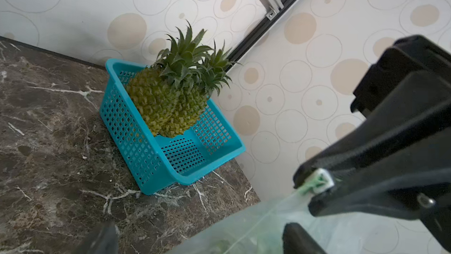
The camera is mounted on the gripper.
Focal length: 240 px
The fingertips would draw even with the pineapple near (x=211, y=76) after a forward move of 43 centimetres.
The approach depth from the fingertips to the teal basket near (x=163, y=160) is about 23 centimetres.
With respect to the fingers, the pineapple near (x=211, y=76) is located on the right.
The side of the gripper that the teal basket is on is the left.
